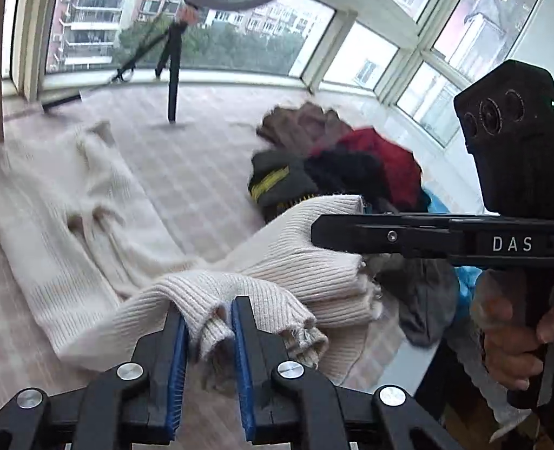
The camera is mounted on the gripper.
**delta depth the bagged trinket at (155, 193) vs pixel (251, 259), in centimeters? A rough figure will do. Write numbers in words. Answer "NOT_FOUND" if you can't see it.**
NOT_FOUND

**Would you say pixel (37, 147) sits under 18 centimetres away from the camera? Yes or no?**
No.

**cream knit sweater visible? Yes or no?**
Yes.

